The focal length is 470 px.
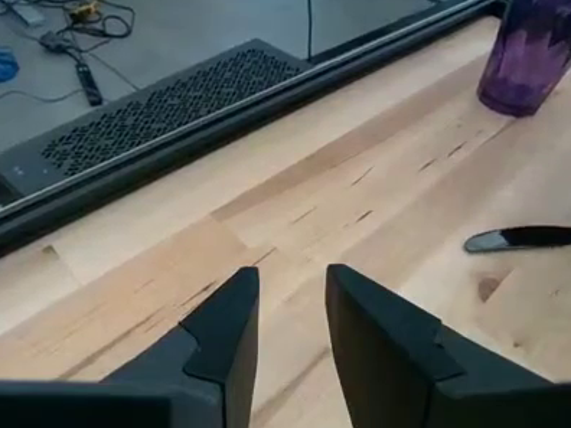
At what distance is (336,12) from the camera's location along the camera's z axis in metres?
2.53

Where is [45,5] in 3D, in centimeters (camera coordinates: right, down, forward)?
(-119.5, -104.1, 221.8)

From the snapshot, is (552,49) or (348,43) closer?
(552,49)

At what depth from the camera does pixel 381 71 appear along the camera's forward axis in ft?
1.69

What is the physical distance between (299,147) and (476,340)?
205 mm

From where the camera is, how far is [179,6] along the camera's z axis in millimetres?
2375

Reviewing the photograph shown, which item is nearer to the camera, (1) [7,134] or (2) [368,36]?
(1) [7,134]

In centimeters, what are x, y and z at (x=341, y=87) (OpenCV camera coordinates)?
(5.6, -13.1, 48.6)

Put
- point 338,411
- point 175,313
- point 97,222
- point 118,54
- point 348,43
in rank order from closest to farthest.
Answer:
point 338,411
point 175,313
point 97,222
point 118,54
point 348,43

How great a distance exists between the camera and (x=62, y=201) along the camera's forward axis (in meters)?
0.32

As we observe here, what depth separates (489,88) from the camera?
481 millimetres

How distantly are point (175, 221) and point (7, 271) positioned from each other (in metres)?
0.11

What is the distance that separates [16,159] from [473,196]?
24.44 inches

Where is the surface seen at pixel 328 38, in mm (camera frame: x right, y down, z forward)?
(206, -867, 2311)

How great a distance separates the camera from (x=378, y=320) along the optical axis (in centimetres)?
7.7

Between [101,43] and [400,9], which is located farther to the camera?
[400,9]

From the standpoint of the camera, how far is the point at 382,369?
2.93 inches

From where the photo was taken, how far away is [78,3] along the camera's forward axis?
224.7 centimetres

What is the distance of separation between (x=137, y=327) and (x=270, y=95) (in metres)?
0.25

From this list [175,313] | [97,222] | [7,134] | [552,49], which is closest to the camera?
[175,313]

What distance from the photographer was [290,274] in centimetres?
31.5

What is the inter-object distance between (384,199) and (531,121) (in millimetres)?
211

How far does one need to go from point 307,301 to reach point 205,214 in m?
0.10
